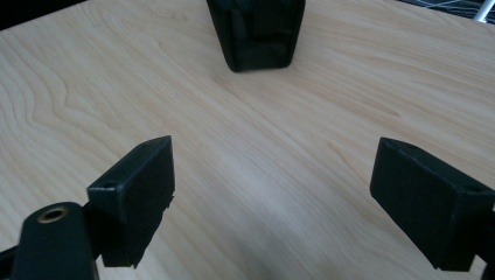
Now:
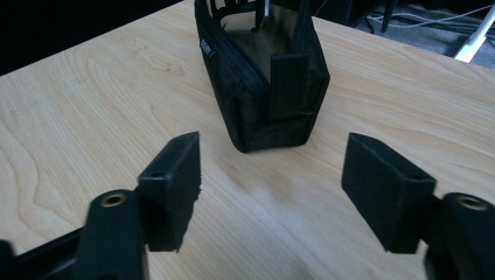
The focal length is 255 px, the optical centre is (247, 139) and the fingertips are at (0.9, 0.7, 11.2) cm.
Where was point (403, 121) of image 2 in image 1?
[372, 52]
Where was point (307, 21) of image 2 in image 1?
out of view
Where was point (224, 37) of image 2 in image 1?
out of view
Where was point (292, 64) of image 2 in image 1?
out of view
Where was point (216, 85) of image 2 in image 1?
[213, 5]
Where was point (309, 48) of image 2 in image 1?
out of view
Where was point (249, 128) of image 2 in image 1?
[240, 46]
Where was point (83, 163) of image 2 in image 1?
[103, 81]
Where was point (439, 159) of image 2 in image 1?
[399, 77]
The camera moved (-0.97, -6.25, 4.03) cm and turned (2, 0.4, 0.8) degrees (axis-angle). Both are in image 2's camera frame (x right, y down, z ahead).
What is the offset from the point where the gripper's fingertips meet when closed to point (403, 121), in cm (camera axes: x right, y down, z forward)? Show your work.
In image 1: (372, 52)
Lens distortion: small
Corrected for the turn = (372, 52) rotated by (-2, -0.4, -0.8) degrees = (367, 60)
Parallax in y = 60 - 121 = -61 px
Pixels from centre = 60 - 139 = -79 px
Depth = (focal length * move down - pixels from centre * move ahead) / parallax = (255 * (-6.25) - (-79) * 4.03) / (-61) = (-1593.75 - (-318.37)) / (-61) = -1275.38 / (-61) = 20.9 cm
Right of the camera ≈ 13.0 cm
Down from the camera ≈ -1.5 cm
From the fingertips = (right, down, depth) - fingertips = (13.0, -1.5, 20.9) - (0.9, 0.7, 11.2) = (12.1, -2.2, 9.7) cm
Would closing now pinch that exact spot? no
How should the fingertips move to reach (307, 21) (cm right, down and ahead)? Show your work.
In image 1: out of view, so can't triangulate
Depth ≈ 17.6 cm
Right of the camera = (x - centre x) * depth / focal length = (307 - 247) * 17.6 / 255 = 4.1 cm
Down from the camera = (y - centre y) * depth / focal length = (21 - 139) * 17.6 / 255 = -8.1 cm
From the fingertips = (right, down, depth) - fingertips = (4.1, -8.1, 17.6) - (0.9, 0.7, 11.2) = (3.2, -8.8, 6.4) cm
Would closing now pinch that exact spot? no
